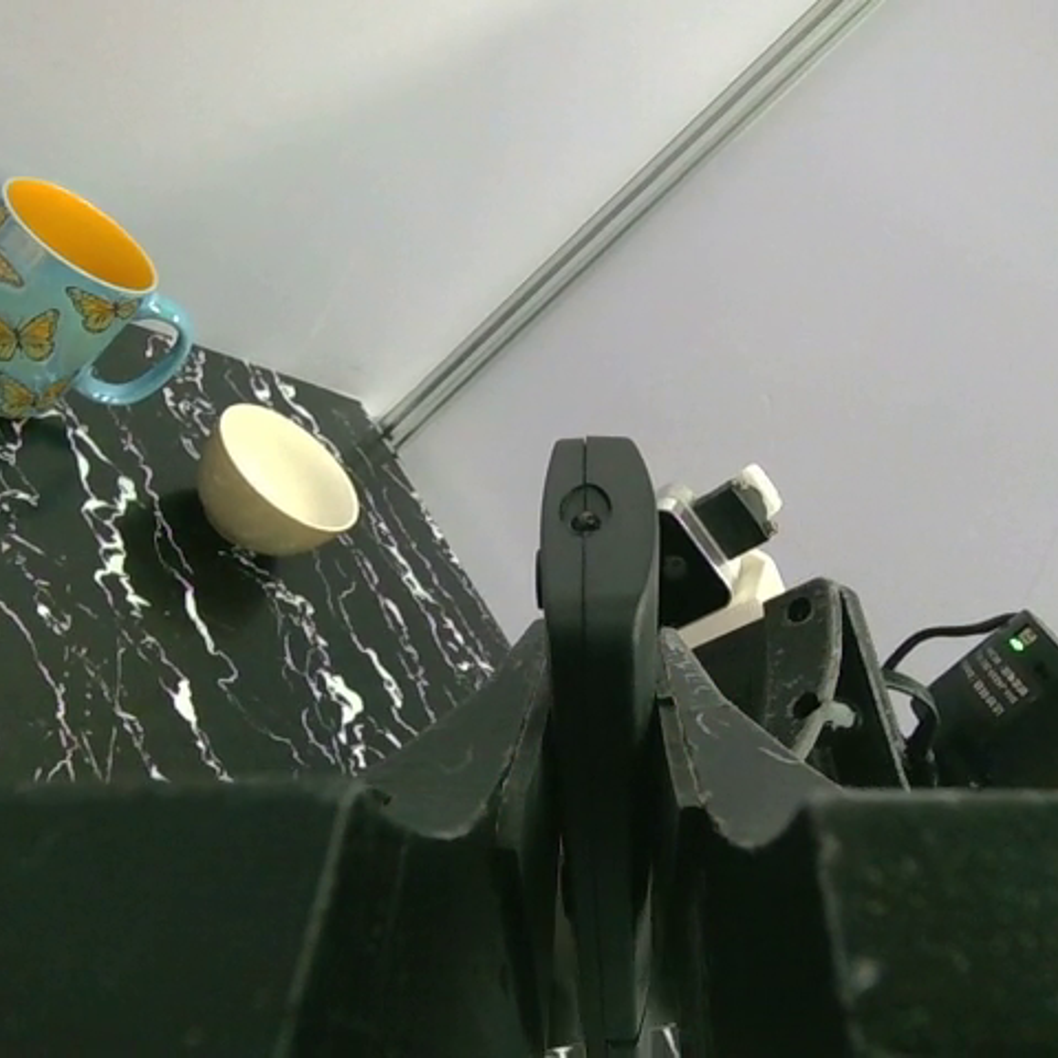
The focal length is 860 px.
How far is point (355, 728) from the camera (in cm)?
57.4
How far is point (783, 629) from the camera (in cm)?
23.4
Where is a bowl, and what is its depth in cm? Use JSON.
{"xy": [267, 505], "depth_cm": 55.5}
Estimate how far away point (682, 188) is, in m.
0.888
